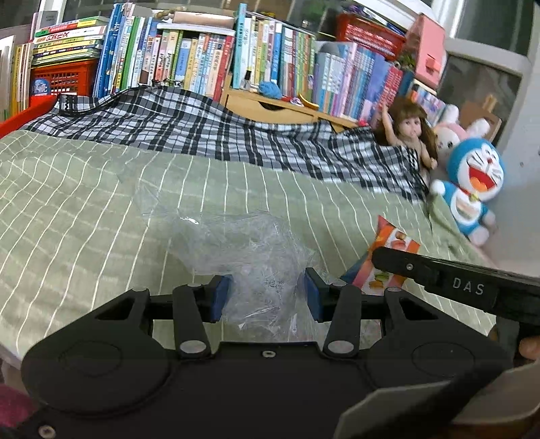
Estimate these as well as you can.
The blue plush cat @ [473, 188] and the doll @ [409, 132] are 22.5 centimeters apart.
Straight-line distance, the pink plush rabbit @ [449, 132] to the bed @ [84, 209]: 82.3 centimeters.
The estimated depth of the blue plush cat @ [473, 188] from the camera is 44.3 centimeters.
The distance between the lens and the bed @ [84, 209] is 24.0 centimeters.
